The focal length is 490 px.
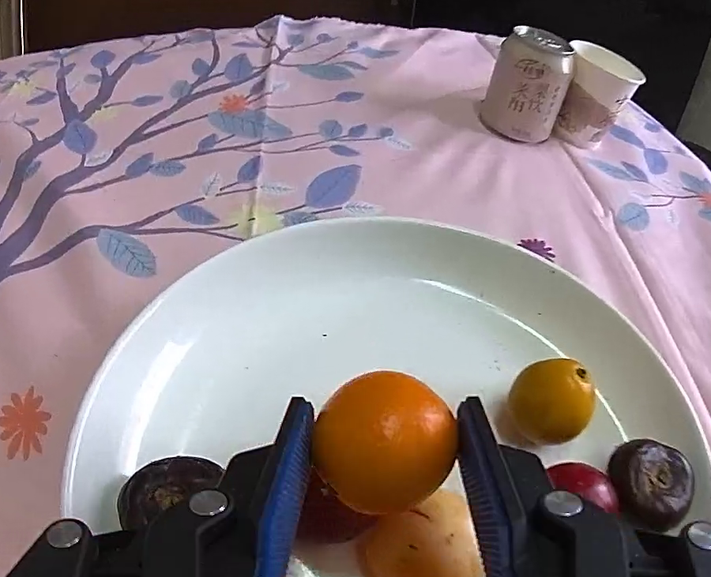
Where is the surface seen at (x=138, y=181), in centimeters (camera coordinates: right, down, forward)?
(-14.2, -7.0, 29.0)

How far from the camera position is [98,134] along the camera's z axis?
0.321 m

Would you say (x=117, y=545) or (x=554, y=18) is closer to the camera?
(x=117, y=545)

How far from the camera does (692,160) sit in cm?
40.0

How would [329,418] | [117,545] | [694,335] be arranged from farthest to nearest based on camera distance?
1. [694,335]
2. [329,418]
3. [117,545]

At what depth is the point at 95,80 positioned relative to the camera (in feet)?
1.206

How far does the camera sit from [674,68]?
3.640 ft

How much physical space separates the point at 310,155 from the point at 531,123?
0.612 feet

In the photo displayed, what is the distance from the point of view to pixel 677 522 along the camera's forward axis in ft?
0.481

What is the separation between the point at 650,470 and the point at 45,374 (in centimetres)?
26.2

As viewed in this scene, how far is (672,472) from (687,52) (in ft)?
4.867

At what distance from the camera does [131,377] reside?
6.56 inches

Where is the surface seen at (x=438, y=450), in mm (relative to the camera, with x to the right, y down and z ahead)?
(19, 38, 108)

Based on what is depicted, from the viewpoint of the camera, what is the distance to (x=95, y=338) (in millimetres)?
205

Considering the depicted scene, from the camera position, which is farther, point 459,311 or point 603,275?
point 603,275

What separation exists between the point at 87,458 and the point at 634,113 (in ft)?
1.900

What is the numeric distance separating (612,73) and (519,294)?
0.795 ft

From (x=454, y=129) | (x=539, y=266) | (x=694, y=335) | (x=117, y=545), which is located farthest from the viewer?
(x=454, y=129)

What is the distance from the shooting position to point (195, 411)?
0.591 feet

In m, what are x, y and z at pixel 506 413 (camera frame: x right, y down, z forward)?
(0.066, 0.055, 0.202)

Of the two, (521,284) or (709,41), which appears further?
(709,41)

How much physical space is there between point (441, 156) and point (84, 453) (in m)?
0.300

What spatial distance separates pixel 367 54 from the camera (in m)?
0.447
